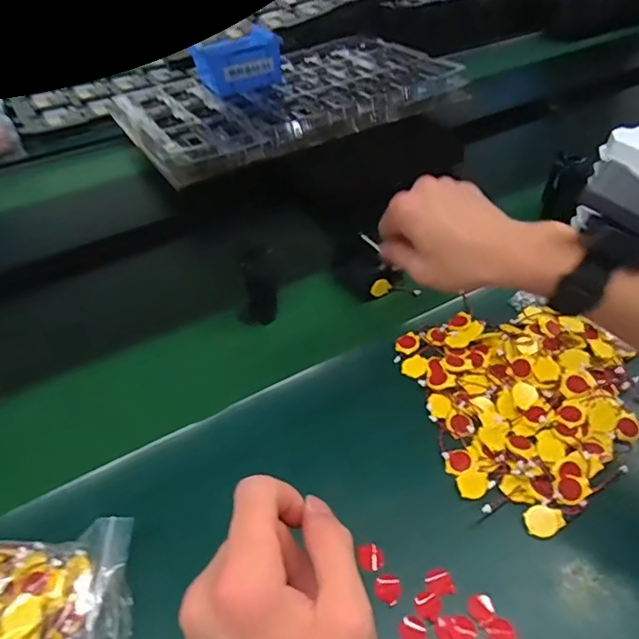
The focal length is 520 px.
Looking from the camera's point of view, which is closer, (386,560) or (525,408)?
(386,560)

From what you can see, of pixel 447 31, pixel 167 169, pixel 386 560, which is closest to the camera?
pixel 386 560

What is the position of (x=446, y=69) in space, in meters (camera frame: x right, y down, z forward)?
(0.202, -0.399, 0.822)

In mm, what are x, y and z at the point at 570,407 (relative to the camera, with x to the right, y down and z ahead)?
(192, 67, 394)

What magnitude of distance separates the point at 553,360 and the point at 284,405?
0.744ft

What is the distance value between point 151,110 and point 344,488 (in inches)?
27.31

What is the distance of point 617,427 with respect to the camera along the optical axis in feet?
1.29

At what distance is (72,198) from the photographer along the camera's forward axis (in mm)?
851

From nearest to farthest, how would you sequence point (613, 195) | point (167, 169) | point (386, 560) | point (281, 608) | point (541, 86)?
point (281, 608) < point (613, 195) < point (386, 560) < point (167, 169) < point (541, 86)

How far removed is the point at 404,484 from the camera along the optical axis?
37.1 cm

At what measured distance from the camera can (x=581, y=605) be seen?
0.32 meters

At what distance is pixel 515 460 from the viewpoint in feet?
1.22

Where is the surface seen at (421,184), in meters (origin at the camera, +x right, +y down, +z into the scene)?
(0.075, -0.099, 0.378)

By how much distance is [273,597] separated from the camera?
0.638ft

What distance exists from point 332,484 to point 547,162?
2.706ft

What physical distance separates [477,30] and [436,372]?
1.05 meters

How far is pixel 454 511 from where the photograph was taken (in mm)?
354

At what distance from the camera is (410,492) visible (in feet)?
1.20

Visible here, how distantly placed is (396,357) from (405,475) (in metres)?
0.11

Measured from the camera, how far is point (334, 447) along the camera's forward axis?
39.4 centimetres

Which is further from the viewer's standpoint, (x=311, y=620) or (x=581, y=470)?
(x=581, y=470)

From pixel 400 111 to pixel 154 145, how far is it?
1.219ft

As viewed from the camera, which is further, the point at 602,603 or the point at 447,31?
the point at 447,31
